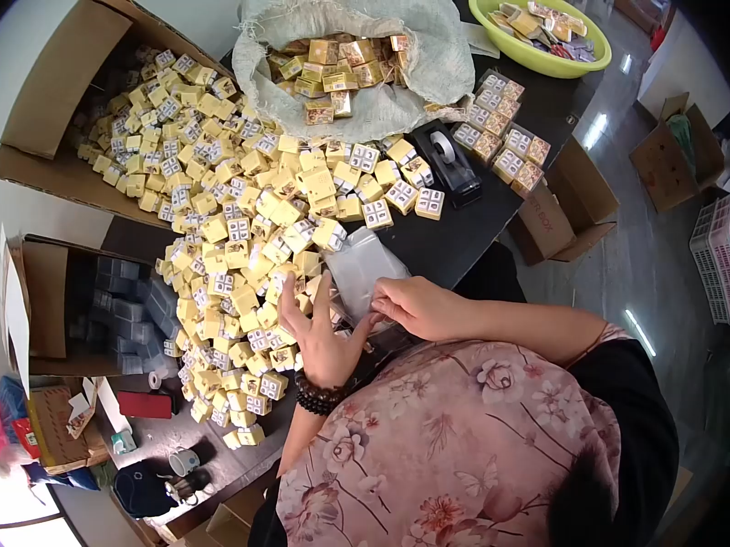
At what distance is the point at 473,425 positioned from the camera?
20.3cm

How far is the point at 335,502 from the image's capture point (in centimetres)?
18.5

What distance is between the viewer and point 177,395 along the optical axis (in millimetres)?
616

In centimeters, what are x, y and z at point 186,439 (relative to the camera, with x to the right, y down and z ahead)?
(-52.0, 49.6, 59.7)

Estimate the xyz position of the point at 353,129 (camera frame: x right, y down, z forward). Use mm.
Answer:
(-16, -264, 463)

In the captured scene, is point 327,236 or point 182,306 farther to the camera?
point 182,306

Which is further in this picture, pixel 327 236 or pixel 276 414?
pixel 276 414

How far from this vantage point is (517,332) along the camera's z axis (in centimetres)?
28.5

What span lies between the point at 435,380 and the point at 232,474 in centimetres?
66.5

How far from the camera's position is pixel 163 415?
1.865 feet

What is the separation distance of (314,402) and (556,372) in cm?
28.7

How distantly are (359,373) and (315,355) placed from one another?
0.18m

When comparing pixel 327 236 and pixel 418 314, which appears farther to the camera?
pixel 327 236

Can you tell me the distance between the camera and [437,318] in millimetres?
297

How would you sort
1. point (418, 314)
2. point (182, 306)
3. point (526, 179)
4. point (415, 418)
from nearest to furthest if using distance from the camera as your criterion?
point (415, 418) → point (418, 314) → point (526, 179) → point (182, 306)

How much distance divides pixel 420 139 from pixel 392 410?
1.352 ft

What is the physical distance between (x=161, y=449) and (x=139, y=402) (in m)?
0.26

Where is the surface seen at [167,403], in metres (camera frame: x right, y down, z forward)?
(-0.545, 0.364, 0.572)

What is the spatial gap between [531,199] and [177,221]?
0.99 metres

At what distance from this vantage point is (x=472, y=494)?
155mm

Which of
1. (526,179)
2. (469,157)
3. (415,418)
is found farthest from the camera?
(469,157)

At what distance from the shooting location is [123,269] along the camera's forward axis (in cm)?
55.4

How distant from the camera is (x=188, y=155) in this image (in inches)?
19.62
